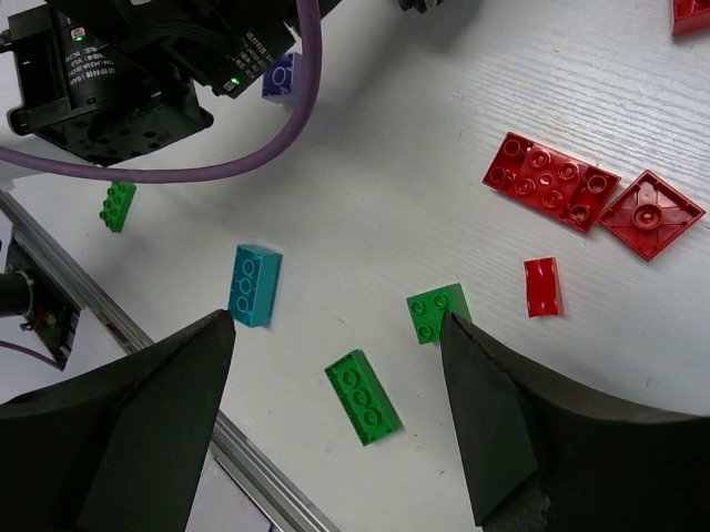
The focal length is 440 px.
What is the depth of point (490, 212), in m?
0.268
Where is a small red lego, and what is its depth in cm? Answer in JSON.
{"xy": [540, 272], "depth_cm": 24.6}
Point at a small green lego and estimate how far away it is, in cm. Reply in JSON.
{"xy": [119, 196], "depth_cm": 48.4}
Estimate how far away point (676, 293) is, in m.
0.220
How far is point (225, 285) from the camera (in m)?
0.408
